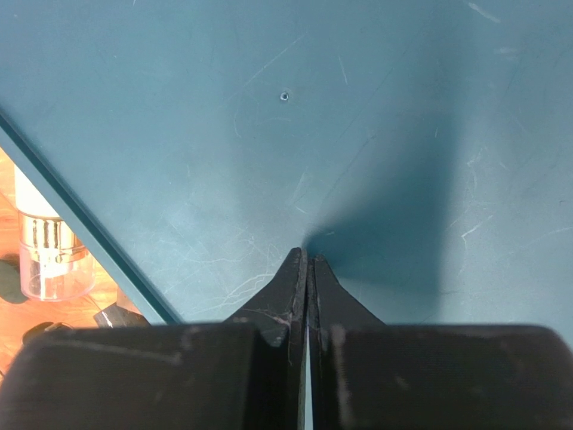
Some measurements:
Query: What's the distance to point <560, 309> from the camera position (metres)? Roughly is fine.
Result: 0.13 metres.
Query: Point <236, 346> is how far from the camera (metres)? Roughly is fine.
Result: 0.03 metres.
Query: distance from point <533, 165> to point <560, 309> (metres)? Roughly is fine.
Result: 0.05 metres.
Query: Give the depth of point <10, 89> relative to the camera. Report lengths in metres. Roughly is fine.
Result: 0.18 metres.
